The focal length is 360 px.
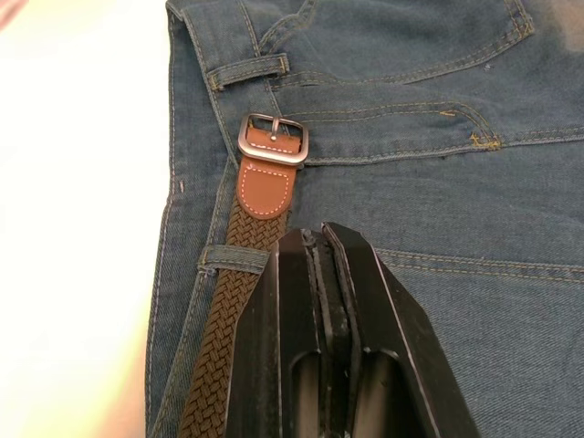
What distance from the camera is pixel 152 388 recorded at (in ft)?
0.38

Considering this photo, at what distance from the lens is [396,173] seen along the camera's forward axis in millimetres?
173

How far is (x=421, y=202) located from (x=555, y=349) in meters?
0.08

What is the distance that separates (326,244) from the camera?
0.265 ft

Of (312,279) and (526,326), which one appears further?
(526,326)

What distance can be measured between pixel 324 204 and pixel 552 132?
0.500 feet

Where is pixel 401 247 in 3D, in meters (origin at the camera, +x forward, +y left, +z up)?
(0.154, -0.048, -0.015)

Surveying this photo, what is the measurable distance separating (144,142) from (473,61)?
203 millimetres

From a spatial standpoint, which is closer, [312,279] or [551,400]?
[312,279]

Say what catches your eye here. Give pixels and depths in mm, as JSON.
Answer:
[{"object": "buckle", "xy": [271, 151], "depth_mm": 148}]

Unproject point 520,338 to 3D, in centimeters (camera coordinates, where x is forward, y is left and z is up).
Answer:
(14.7, -9.5, -5.2)

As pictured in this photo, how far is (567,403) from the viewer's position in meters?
0.13

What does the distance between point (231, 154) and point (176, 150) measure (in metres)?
0.03

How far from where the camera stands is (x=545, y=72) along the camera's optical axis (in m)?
0.23

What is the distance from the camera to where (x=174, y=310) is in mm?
128

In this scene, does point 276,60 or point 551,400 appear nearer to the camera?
point 551,400

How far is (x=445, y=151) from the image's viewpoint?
183 millimetres

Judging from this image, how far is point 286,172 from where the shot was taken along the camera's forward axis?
0.15 meters
